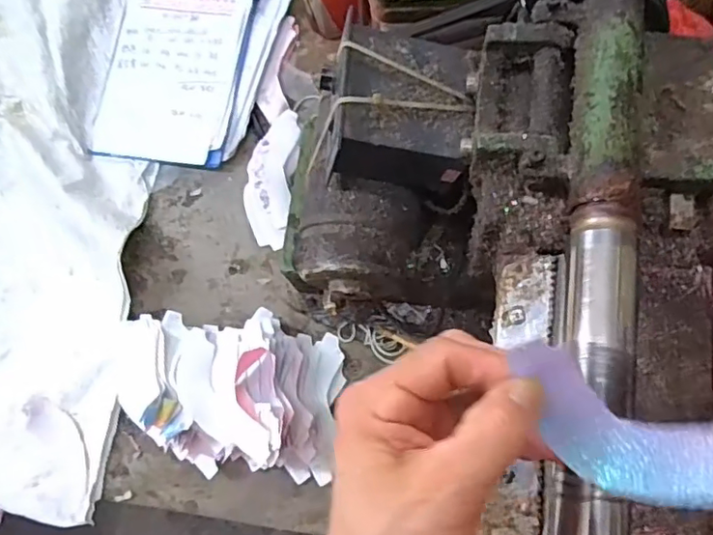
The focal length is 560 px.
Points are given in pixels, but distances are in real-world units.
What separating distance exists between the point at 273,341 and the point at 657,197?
34.1 centimetres

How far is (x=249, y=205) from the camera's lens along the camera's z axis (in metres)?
0.575

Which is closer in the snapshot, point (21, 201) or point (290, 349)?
point (290, 349)

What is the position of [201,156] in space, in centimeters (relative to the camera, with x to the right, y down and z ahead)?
(-15.6, -11.0, 60.4)

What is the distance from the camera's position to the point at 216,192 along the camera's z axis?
0.608 metres

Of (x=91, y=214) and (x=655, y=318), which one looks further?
(x=91, y=214)

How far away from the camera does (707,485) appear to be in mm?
200

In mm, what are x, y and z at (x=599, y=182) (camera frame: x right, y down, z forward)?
(126, -44, 286)

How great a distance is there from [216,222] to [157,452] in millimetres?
231

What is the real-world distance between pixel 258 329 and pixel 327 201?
6.62 inches

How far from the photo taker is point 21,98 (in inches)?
25.62

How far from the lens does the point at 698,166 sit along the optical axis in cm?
29.2

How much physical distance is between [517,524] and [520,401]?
0.406ft

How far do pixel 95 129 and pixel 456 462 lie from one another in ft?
1.935

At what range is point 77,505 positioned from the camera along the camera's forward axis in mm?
526

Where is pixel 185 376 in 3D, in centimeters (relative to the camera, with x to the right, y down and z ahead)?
(-15.1, 9.8, 51.3)

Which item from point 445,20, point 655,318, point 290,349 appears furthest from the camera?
point 290,349

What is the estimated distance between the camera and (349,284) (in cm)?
41.7

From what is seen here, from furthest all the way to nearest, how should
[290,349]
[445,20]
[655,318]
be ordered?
1. [290,349]
2. [445,20]
3. [655,318]

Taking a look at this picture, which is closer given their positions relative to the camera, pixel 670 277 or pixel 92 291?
pixel 670 277

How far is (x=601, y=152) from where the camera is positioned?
291mm

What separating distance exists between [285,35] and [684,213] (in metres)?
0.479

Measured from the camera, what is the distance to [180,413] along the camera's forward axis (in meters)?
0.496
